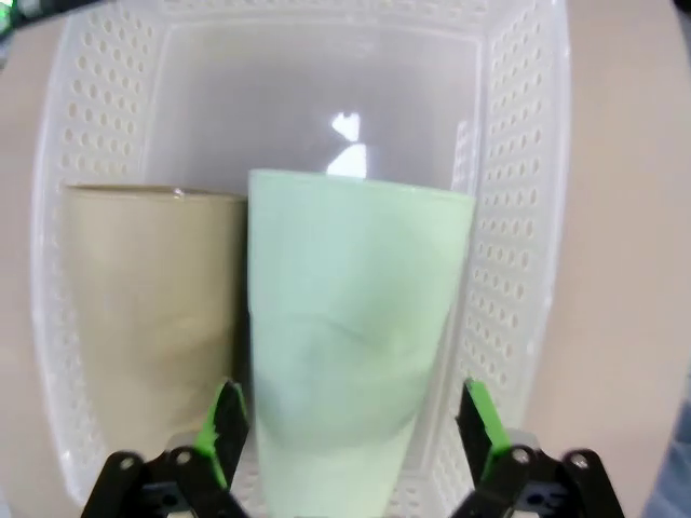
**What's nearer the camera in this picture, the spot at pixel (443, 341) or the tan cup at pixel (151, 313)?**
The tan cup at pixel (151, 313)

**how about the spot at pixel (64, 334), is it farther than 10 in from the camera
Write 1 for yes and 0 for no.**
0

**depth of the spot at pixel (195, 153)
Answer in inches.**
8.3 in

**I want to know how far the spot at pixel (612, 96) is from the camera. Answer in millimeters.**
203 mm

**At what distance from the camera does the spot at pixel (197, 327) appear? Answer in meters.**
0.137 m

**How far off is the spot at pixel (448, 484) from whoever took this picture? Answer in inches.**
8.2 in

